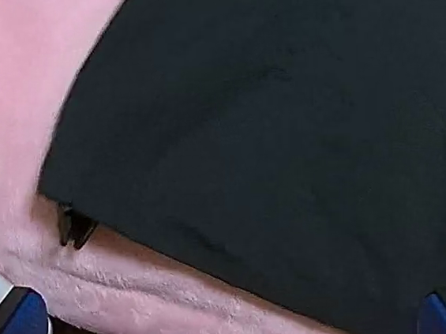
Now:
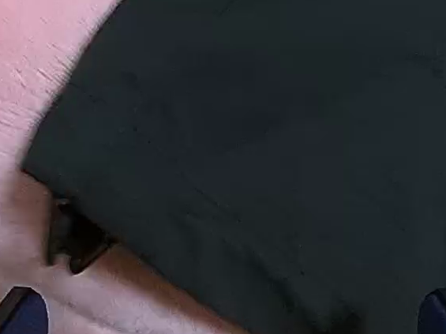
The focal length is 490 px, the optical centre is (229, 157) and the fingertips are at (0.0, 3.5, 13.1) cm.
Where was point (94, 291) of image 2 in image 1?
[93, 261]
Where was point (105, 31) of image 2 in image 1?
[69, 102]
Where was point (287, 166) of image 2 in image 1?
[190, 163]
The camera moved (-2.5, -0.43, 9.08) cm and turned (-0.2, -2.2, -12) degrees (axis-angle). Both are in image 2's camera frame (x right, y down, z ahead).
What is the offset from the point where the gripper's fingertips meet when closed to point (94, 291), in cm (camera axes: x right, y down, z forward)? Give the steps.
Same point in image 1: (93, 261)
Lens distortion: large, but it has little effect on this depth
With the camera's turn undone = (93, 261) rotated by (0.2, 2.2, 12) degrees = (95, 230)
Shift in y = 230 - 291 = -61 px
Pixels from centre = 230 - 157 = 73 px
Depth = (focal length * move down - pixels from centre * move ahead) / shift = (490 * (-0.43) - 73 * 9.08) / (-61) = (-210.7 - 662.84) / (-61) = -873.54 / (-61) = 14.3 cm
Right of the camera: about -4.2 cm
Down from the camera: about 4.1 cm
From the fingertips = (right, down, depth) - fingertips = (-4.2, 4.1, 14.3) - (0.0, 3.5, 13.1) = (-4.2, 0.6, 1.2) cm
Between the fingers? maybe
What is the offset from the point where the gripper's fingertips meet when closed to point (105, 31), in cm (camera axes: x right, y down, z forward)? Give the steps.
Same point in image 1: (69, 102)
Lens distortion: small
With the camera's turn undone = (69, 102) rotated by (0.2, 2.2, 12) degrees = (104, 71)
Shift in y = 71 - 31 = 40 px
Pixels from centre = 71 - 157 = -86 px
Depth = (focal length * move down - pixels from centre * move ahead) / shift = (490 * (-0.43) - (-86) * 9.08) / 40 = (-210.7 - (-780.88)) / 40 = 570.18 / 40 = 14.3 cm
Right of the camera: about -3.8 cm
Down from the camera: about -3.8 cm
From the fingertips = (right, down, depth) - fingertips = (-3.8, -3.8, 14.3) - (0.0, 3.5, 13.1) = (-3.8, -7.3, 1.2) cm
Between the fingers? no
